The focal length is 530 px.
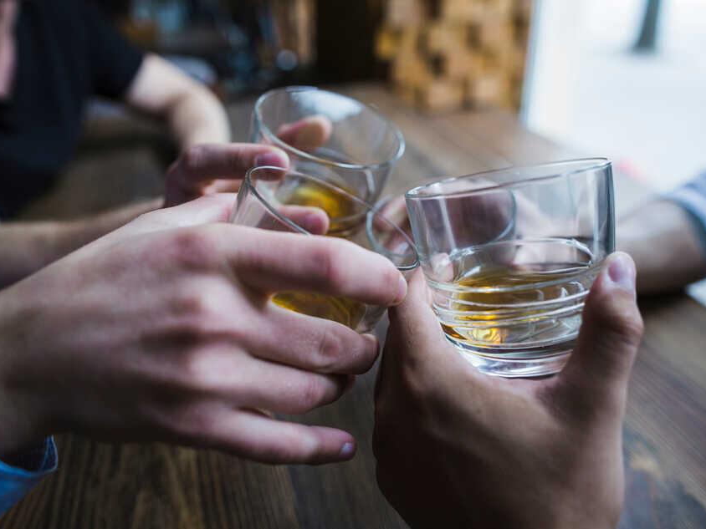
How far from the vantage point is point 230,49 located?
13.4 ft

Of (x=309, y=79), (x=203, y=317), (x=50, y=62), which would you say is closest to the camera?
(x=203, y=317)

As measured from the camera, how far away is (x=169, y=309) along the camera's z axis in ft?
0.95

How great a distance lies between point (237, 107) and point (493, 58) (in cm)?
67

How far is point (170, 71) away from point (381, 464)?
1263 mm

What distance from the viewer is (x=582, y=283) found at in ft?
1.20

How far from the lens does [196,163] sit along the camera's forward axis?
1.55 ft

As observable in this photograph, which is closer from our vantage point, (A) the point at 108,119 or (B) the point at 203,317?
(B) the point at 203,317

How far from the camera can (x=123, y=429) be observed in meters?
0.31

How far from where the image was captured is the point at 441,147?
3.47ft

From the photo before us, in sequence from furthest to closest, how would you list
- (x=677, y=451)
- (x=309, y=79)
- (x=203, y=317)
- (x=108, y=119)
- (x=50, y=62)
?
(x=309, y=79) → (x=108, y=119) → (x=50, y=62) → (x=677, y=451) → (x=203, y=317)

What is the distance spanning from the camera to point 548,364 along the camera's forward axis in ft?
1.23

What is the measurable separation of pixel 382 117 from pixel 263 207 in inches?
13.8

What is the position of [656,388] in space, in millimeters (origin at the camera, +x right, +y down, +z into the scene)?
(280, 114, 490)

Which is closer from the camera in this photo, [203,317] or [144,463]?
[203,317]

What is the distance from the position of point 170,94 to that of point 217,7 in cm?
428

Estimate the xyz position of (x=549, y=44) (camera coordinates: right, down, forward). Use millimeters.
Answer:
(606, -680, 1642)

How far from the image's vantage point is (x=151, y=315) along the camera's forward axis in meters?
0.29

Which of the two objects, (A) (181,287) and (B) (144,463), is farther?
(B) (144,463)

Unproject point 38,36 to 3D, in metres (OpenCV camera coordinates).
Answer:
(-0.69, -0.50, 1.18)

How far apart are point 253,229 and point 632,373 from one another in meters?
0.40

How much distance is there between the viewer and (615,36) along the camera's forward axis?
3.28 m

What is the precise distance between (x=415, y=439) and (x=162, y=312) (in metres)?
0.17
